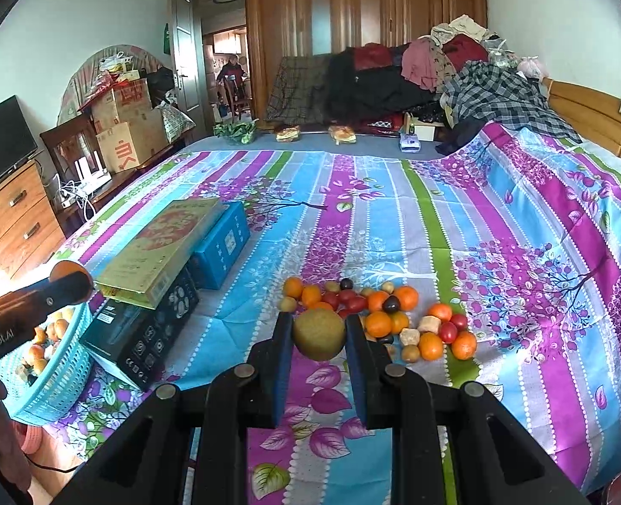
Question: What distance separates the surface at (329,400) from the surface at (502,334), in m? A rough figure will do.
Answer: About 0.29 m apart.

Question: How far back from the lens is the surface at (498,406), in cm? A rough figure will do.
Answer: 5 cm from the camera.

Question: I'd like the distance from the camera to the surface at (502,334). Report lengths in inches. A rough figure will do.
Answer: Looks like 13 in.

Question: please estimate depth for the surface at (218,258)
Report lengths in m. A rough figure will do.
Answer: Somewhere near 0.43 m.

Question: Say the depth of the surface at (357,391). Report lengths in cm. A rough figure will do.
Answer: About 8 cm.

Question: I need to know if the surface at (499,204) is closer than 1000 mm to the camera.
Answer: Yes

